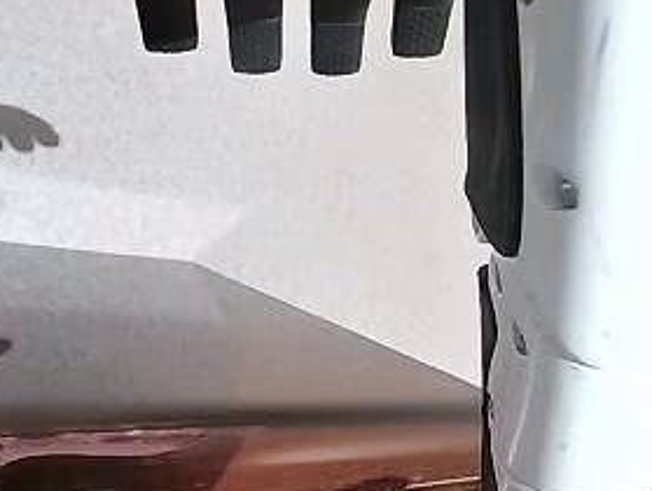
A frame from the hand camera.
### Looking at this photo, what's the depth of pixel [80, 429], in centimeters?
23.3 centimeters.

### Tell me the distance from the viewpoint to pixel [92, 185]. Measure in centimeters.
61.5 centimeters or so.

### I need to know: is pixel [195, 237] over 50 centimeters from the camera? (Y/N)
Y

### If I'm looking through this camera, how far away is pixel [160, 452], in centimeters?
It's roughly 24.2 centimeters from the lens.

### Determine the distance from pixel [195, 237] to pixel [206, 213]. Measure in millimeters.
Roughly 24 millimeters.

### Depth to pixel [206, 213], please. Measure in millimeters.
Estimated at 685 millimeters.

